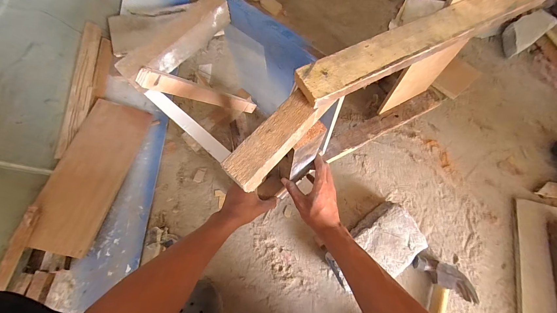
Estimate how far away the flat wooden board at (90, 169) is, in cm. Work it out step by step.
Endpoints: (122, 104), (49, 252)
Actual span ≈ 41.5 cm
Span in the image = √((122 − 49)² + (252 − 104)²) = 165 px
Focal length ≈ 240 px
Depth = focal length × actual span / span in the image = 240 × 41.5 / 165 = 60.4 cm
